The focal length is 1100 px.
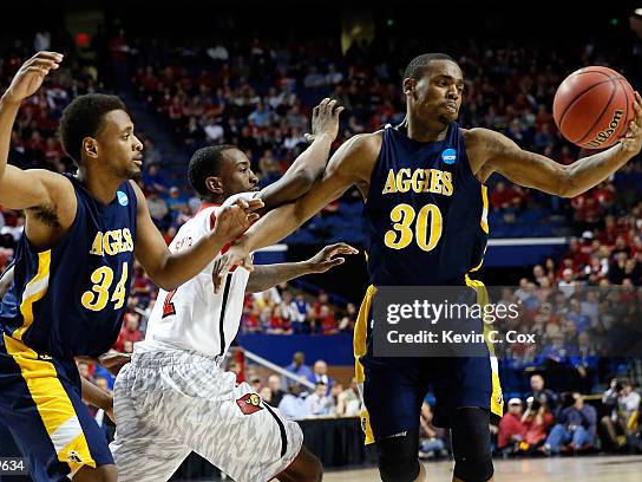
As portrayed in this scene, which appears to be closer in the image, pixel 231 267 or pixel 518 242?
pixel 231 267

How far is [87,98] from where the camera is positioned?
4.42 meters

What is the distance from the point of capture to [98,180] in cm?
442

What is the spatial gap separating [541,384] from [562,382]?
1.11 feet

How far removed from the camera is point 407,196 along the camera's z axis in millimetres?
4896

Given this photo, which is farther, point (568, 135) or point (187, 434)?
point (568, 135)

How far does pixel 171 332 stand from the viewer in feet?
15.6

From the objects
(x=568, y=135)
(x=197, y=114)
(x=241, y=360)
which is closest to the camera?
(x=568, y=135)

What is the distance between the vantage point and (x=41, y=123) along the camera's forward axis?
1902 centimetres

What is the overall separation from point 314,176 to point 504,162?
34.1 inches

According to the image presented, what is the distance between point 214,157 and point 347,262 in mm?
13915

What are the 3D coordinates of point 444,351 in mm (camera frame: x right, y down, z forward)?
(546, 488, 4882)

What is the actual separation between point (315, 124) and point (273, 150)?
14683 millimetres

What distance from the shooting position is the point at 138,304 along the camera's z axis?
14.4 metres

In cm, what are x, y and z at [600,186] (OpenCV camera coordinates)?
(465, -91, 1842)

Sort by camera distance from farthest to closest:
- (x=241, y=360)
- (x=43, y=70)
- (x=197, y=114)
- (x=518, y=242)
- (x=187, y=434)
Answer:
(x=197, y=114), (x=518, y=242), (x=241, y=360), (x=187, y=434), (x=43, y=70)

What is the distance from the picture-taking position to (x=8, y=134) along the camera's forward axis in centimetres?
381

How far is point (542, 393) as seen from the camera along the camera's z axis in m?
13.2

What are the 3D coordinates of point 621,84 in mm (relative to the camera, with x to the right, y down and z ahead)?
(1406, -732, 5173)

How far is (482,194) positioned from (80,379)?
6.41 ft

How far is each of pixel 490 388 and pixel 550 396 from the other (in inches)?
343

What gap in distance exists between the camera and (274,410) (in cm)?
471

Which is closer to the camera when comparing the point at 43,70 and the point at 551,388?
the point at 43,70
